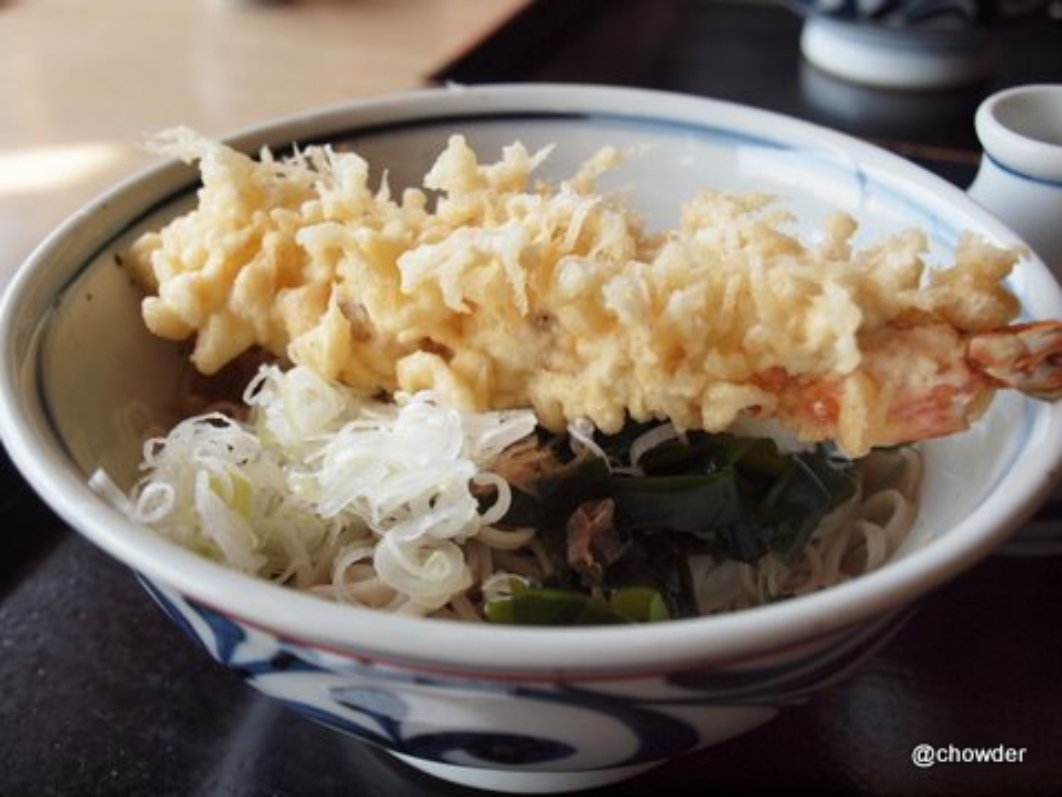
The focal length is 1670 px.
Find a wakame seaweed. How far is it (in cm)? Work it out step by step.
Position in the image: (671, 519)
Edge pixels: (490, 616), (852, 470)
Span in pixels = sqrt((852 - 490)^2 + (616 - 470)^2) = 390 px
Physical span: about 6.3 cm
Depth = focal length * physical span / span in pixels = 1670 * 6.3 / 390 = 27.0 cm
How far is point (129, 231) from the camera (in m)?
0.293
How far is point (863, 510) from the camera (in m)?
0.285
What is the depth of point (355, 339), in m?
0.270
